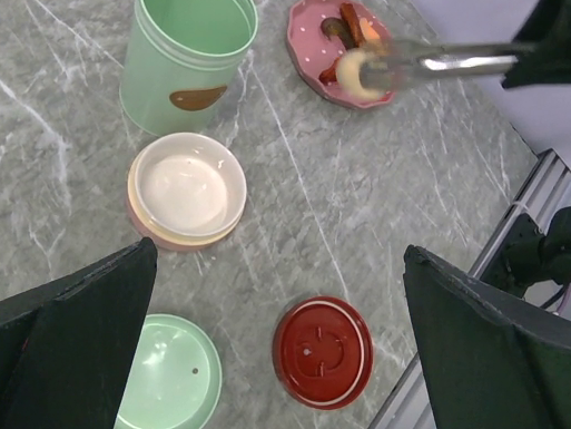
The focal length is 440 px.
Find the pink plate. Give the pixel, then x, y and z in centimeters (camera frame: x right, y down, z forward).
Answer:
(315, 26), at (4.4, -27.5, 62.6)

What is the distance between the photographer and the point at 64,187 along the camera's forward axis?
1.403 feet

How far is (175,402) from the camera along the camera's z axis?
0.396m

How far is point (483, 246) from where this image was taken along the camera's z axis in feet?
2.132

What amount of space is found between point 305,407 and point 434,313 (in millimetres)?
387

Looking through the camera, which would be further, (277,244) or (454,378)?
(277,244)

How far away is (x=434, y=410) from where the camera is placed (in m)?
0.118

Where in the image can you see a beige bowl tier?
[187, 188]

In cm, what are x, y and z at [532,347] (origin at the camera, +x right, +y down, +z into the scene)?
(4.0, 2.1, 6.9)

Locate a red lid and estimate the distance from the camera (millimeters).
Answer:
(323, 350), 483 millimeters

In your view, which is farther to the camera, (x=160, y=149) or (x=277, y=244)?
(x=277, y=244)

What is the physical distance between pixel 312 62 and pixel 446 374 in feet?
1.817

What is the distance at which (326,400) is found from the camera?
463 mm

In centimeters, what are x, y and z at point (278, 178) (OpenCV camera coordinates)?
(-0.8, -4.4, 53.3)

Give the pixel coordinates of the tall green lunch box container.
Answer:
[187,44]

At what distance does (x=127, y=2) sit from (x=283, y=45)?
20.6 cm

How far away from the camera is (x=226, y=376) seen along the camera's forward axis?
439mm

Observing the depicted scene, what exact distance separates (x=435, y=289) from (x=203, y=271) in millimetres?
368

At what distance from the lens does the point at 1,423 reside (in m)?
0.075

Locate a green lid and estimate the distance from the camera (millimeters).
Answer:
(169, 382), 401 millimeters

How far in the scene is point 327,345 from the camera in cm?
48.6
